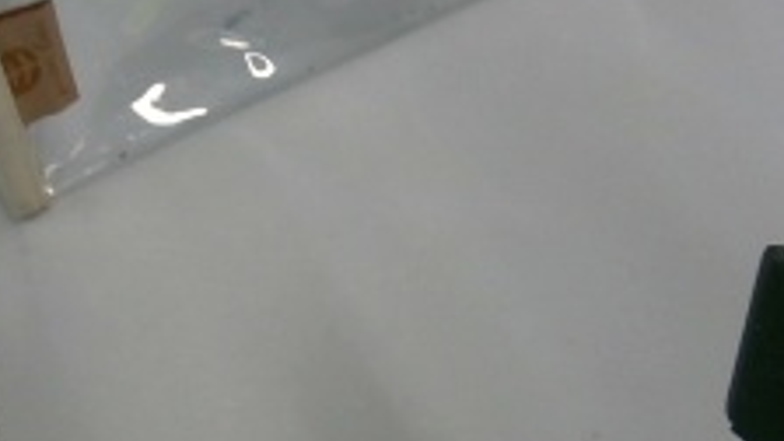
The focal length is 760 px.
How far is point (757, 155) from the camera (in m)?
0.22
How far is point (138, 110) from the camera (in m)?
0.23
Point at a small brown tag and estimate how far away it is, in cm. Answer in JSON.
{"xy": [26, 26], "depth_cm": 17.5}
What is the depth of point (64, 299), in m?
0.20
